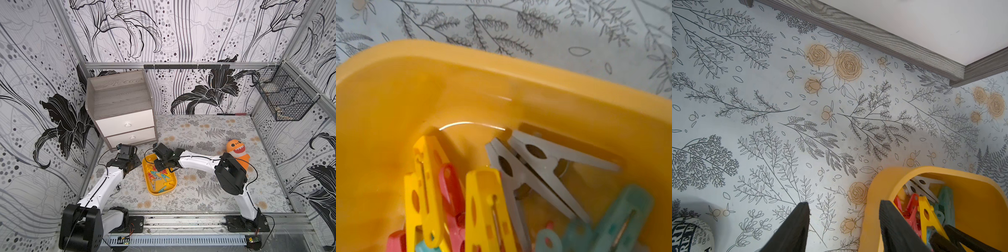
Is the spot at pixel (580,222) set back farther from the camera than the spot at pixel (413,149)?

no

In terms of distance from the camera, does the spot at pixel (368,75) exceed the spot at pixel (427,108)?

no

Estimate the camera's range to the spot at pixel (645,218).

11.1 cm

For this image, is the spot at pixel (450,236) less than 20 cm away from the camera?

yes

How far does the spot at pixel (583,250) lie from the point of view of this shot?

11.2 cm

